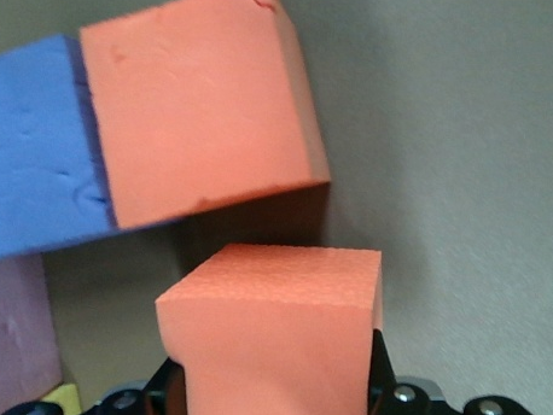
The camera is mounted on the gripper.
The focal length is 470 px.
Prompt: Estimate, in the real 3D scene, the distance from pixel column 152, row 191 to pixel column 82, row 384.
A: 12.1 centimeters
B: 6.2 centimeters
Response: A

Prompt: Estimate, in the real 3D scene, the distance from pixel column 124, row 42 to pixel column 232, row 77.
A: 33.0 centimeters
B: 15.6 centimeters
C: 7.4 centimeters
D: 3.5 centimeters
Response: D

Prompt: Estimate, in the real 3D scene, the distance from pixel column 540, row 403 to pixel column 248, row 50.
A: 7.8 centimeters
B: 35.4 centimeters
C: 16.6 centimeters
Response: C

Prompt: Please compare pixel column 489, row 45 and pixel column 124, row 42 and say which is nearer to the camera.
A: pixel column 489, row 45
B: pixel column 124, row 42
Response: B

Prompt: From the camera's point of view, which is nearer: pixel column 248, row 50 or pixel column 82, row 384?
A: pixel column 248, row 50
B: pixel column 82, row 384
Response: A

